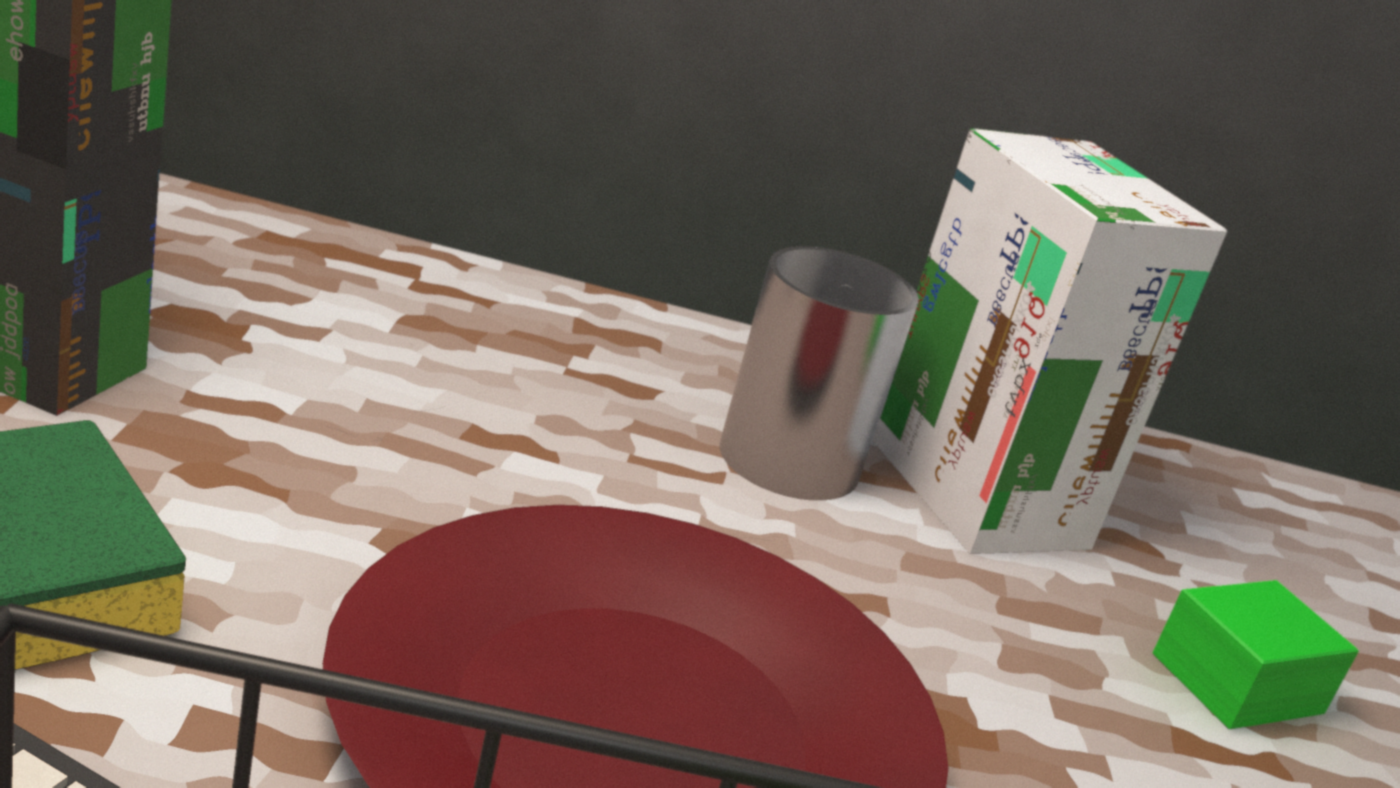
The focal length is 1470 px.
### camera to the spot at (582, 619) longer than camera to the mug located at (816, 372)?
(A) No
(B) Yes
A

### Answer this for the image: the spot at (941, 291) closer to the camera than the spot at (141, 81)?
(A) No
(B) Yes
A

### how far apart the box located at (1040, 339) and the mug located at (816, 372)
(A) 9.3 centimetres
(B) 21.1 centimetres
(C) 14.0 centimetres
A

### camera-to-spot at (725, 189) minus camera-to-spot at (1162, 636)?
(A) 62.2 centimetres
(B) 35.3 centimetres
B

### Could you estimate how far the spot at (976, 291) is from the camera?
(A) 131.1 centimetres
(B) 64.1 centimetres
B

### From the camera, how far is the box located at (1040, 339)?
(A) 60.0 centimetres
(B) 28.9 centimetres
A

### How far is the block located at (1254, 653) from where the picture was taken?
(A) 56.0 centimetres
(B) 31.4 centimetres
A

